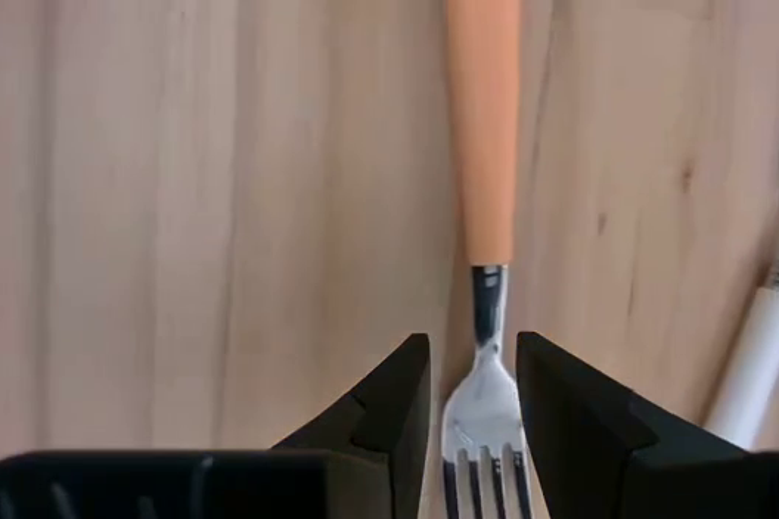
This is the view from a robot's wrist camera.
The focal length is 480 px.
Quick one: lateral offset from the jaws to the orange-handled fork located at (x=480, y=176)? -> 0.1 centimetres to the right to line up with the orange-handled fork located at (x=480, y=176).
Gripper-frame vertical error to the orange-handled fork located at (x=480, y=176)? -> Approximately 3.5 centimetres up.
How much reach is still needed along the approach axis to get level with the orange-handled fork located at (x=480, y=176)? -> The orange-handled fork located at (x=480, y=176): 2.3 centimetres.
